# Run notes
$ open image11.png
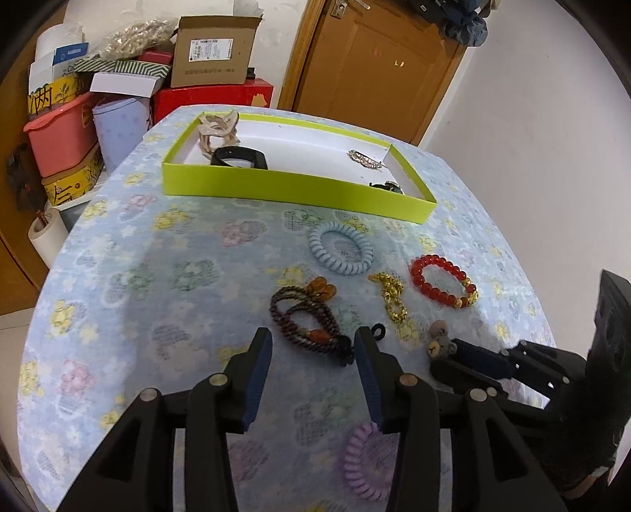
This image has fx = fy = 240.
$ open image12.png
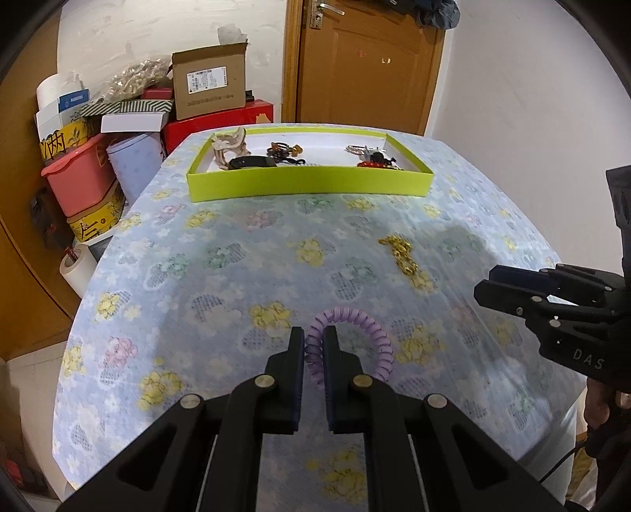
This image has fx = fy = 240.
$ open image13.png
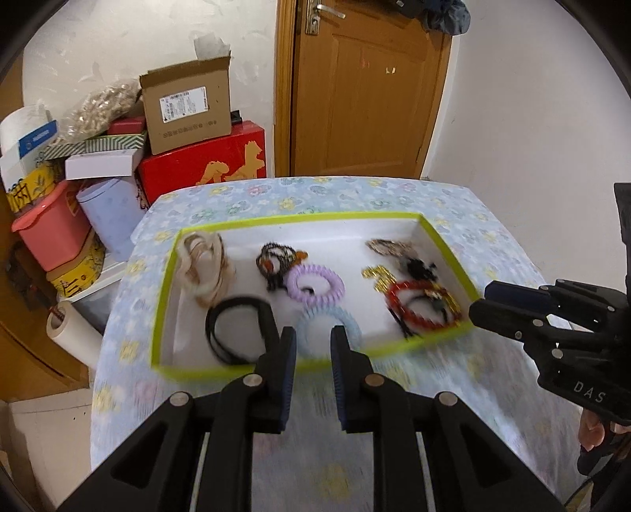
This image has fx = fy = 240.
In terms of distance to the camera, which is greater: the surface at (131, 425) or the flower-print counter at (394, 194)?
flower-print counter at (394, 194)
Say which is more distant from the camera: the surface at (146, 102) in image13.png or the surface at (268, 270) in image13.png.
surface at (146, 102) in image13.png
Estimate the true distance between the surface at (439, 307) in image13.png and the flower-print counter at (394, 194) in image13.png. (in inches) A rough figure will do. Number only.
9
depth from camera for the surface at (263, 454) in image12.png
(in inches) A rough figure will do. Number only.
4
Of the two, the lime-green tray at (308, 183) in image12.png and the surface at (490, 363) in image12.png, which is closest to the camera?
surface at (490, 363) in image12.png
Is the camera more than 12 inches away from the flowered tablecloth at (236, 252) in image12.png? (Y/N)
N.
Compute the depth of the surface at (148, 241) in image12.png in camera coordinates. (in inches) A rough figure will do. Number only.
7
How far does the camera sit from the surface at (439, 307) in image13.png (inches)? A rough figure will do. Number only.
8
